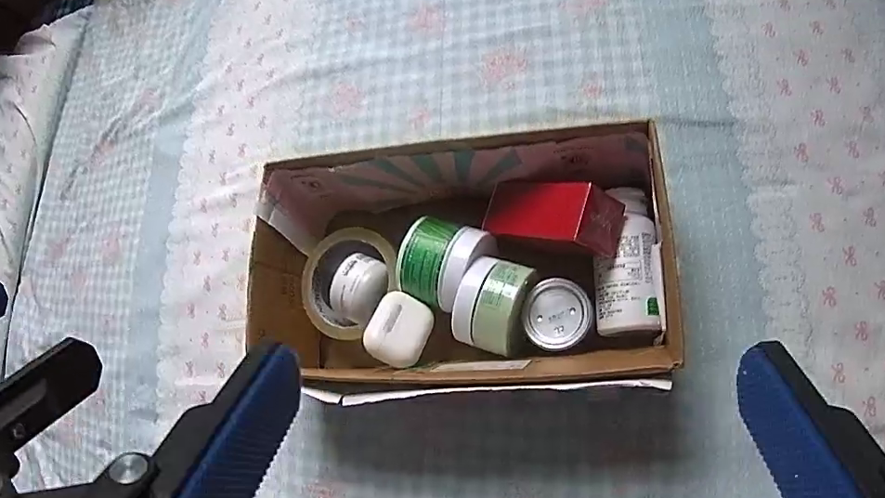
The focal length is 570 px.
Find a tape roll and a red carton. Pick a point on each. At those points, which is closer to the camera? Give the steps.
Tape roll: at (344, 242), depth ≈ 46.0 cm
Red carton: at (571, 216), depth ≈ 37.9 cm
Compare the depths: 37.9 < 46.0
Closer: red carton
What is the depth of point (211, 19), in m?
0.674
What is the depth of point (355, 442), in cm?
43.6
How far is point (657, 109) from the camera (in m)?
0.472
